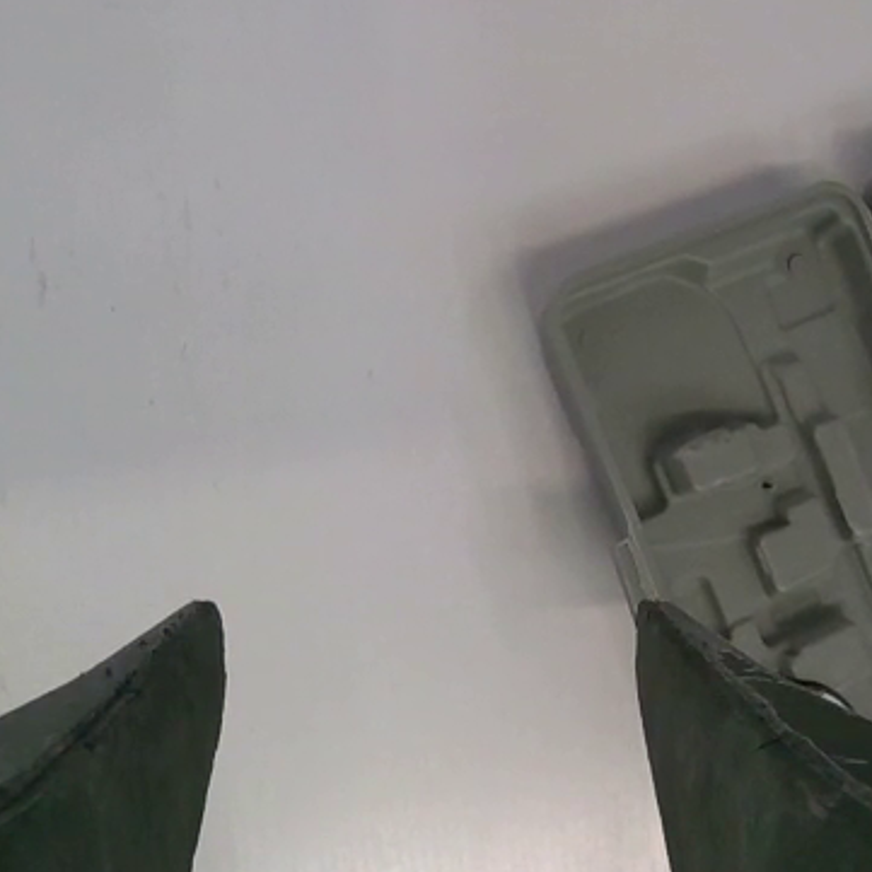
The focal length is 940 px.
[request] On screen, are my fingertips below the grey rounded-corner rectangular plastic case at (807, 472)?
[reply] Yes.
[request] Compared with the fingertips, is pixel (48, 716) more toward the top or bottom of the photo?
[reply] Bottom.
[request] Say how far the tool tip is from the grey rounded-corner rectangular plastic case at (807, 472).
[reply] 0.217 m.
